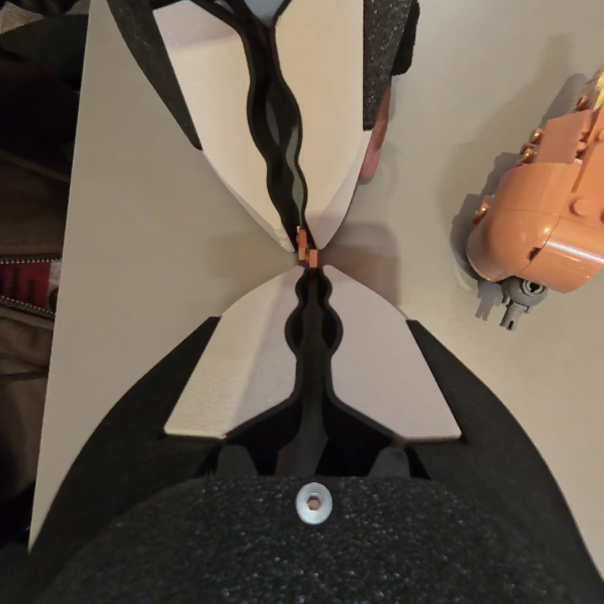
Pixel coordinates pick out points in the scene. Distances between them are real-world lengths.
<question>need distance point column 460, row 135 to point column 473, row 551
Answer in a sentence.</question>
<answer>Measured in 3D, the distance from point column 460, row 135 to point column 473, row 551 is 15.7 cm.</answer>
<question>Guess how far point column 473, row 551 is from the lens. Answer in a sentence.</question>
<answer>Along the camera's viewing axis, point column 473, row 551 is 4.6 cm out.</answer>
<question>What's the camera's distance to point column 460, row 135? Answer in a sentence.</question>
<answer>Seen from the camera, point column 460, row 135 lies at a depth of 13.9 cm.</answer>
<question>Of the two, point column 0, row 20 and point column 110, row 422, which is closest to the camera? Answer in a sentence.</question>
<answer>Depth-wise, of point column 0, row 20 and point column 110, row 422, the nearer is point column 110, row 422.</answer>
